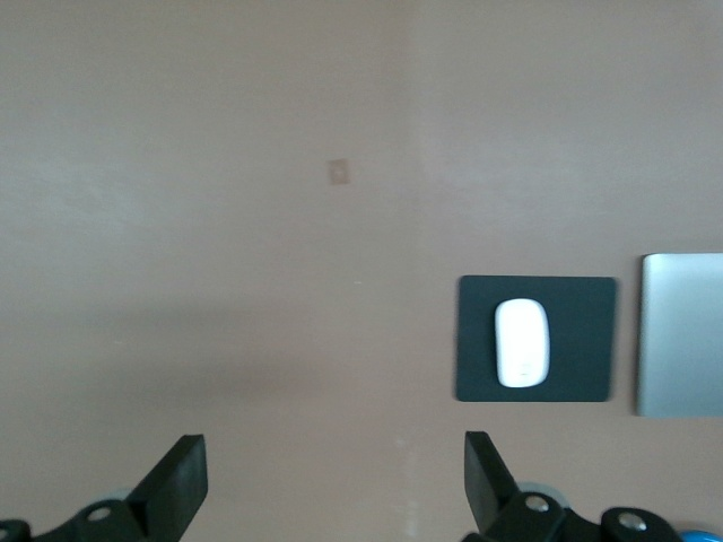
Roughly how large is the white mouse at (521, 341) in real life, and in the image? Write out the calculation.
Physical size ≈ 11.0 cm
Opposite edges: (521, 298), (521, 386)
Size in the image = 386 − 298 = 88 px
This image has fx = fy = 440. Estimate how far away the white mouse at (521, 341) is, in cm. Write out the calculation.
Distance = focal length × physical size / size in the image = 440 × 11.0 / 88 = 55.0 cm
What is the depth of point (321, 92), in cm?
51.2
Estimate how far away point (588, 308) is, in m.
0.545
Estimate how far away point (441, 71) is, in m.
0.510
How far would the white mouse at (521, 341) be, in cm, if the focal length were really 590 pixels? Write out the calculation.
Distance = focal length × physical size / size in the image = 590 × 11.0 / 88 = 73.8 cm
